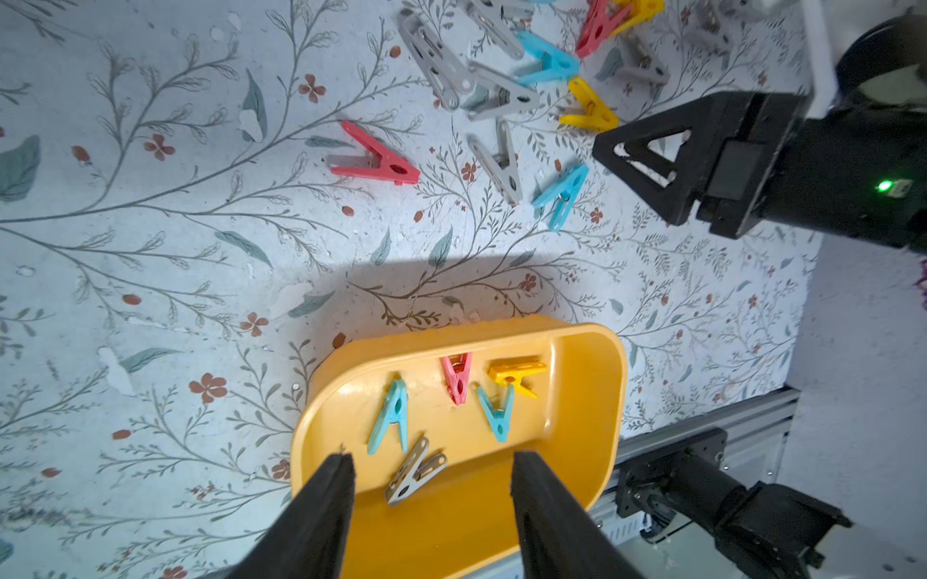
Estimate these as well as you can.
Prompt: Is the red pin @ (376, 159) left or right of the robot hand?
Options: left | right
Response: left

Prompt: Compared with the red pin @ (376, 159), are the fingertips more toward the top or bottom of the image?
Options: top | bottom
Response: bottom

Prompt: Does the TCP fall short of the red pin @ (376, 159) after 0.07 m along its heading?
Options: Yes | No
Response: Yes

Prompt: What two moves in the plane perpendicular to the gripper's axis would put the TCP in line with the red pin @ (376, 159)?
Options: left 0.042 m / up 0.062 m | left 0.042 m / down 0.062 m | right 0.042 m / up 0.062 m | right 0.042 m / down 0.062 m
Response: left 0.042 m / up 0.062 m

